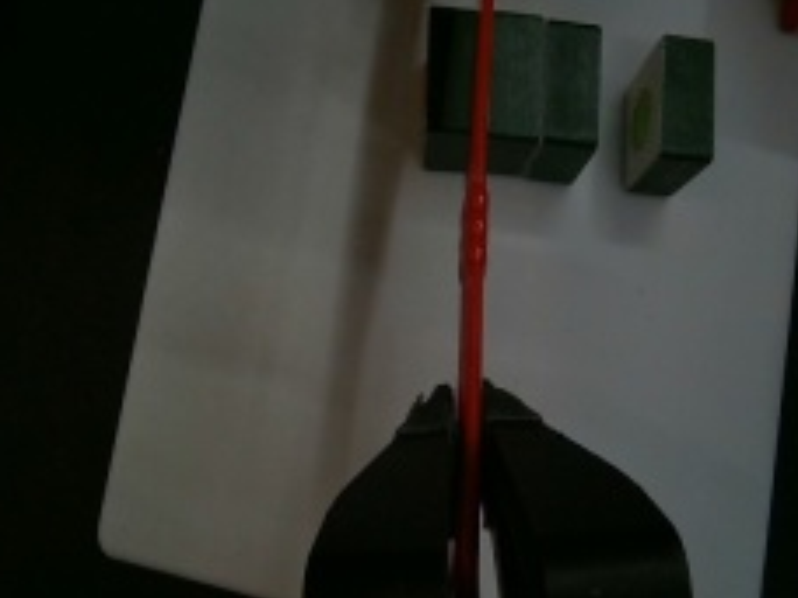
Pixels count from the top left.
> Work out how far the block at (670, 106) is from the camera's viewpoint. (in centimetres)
21.9
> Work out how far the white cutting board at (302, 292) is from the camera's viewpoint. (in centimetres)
24.4
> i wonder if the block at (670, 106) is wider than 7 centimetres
nope
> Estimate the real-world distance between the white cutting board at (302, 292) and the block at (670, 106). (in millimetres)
165
